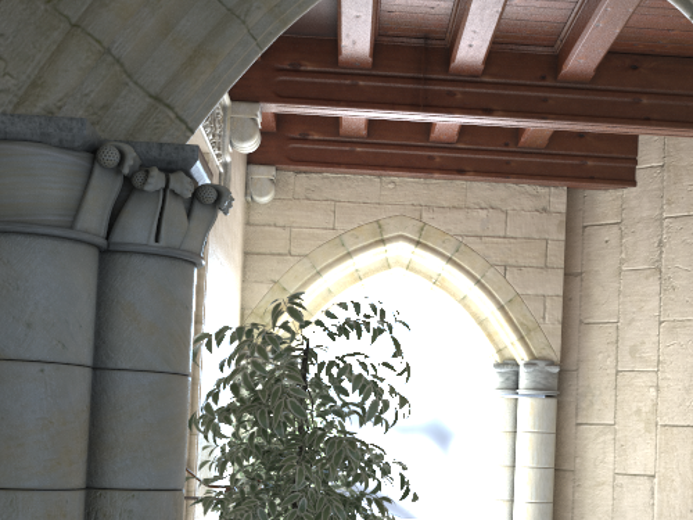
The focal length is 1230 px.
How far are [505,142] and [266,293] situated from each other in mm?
1857

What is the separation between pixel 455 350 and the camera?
996cm

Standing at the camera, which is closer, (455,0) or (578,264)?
(455,0)

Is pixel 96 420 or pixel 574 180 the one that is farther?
pixel 574 180

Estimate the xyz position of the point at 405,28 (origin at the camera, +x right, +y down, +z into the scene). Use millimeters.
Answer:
(313, -1200, 6564)

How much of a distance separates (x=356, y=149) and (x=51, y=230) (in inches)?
233

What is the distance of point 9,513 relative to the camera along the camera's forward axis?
2210mm

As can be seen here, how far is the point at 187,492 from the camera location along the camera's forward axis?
595cm

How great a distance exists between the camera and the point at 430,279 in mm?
8316

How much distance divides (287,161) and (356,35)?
206 cm

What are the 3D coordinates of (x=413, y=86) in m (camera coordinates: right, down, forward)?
(0.36, -0.92, 6.68)

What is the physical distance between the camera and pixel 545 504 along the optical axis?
7929mm

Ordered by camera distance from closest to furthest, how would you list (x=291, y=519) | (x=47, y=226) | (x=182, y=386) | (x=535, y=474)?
(x=47, y=226)
(x=182, y=386)
(x=291, y=519)
(x=535, y=474)

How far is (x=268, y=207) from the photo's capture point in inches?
324

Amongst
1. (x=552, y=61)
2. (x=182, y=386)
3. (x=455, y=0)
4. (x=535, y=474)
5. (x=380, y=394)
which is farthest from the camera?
(x=535, y=474)

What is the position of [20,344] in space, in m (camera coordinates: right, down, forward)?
(-0.59, 0.15, 2.25)

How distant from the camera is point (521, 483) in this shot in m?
7.97

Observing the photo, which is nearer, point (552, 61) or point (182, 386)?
point (182, 386)

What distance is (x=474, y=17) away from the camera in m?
5.80

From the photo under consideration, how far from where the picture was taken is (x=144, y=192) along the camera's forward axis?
2.44 metres

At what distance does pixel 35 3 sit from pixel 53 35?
2.7 inches

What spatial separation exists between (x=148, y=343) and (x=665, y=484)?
19.2 feet

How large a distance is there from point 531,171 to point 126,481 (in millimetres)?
6073
